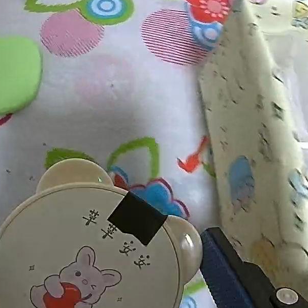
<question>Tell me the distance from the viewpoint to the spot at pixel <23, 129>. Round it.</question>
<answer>around 0.21 m</answer>
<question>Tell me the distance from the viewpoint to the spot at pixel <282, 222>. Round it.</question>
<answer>around 0.12 m</answer>
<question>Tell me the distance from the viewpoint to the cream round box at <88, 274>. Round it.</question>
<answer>around 0.11 m</answer>
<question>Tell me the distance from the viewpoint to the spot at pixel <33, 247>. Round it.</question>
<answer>around 0.10 m</answer>
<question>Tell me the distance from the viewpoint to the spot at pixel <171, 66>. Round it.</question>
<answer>around 0.24 m</answer>
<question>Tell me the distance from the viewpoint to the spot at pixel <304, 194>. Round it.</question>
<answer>around 0.11 m</answer>
